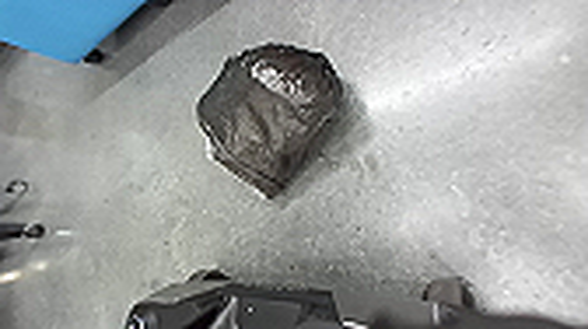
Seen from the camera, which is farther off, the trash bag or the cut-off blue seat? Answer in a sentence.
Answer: The more distant is the cut-off blue seat.
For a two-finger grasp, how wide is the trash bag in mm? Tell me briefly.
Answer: 254 millimetres wide.
